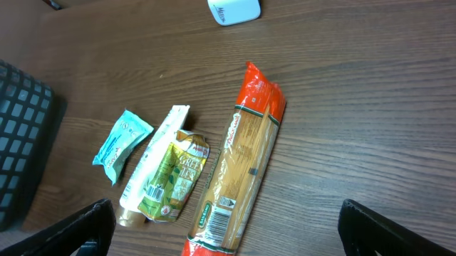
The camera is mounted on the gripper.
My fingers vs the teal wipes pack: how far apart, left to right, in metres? 0.178 left
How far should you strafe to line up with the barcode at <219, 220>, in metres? 0.009 left
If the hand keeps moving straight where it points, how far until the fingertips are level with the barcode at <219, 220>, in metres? 0.138
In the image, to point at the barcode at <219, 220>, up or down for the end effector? down
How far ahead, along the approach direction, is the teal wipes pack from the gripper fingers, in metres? 0.311
